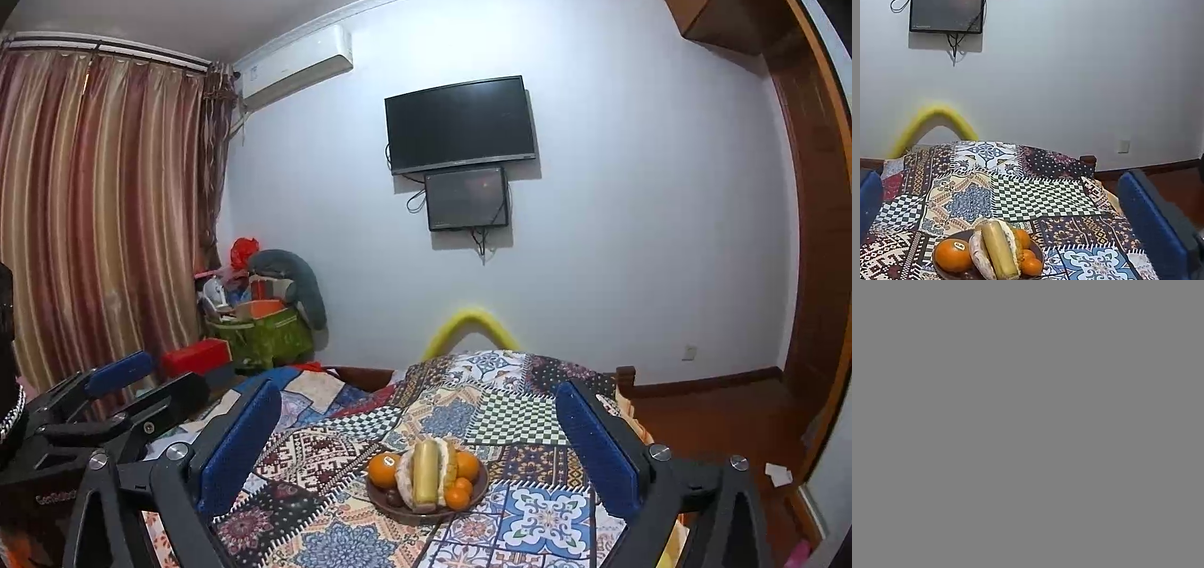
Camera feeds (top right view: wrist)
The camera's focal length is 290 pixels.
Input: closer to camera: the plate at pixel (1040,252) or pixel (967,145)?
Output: The plate at pixel (1040,252).
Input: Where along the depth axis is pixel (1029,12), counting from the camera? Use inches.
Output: Approx. 60.9 inches.
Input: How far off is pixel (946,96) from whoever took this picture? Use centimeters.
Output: Approx. 160.7 centimeters.
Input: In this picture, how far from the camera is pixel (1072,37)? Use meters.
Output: Approx. 1.658 meters.
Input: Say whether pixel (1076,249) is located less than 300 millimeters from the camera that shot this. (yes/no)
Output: No.
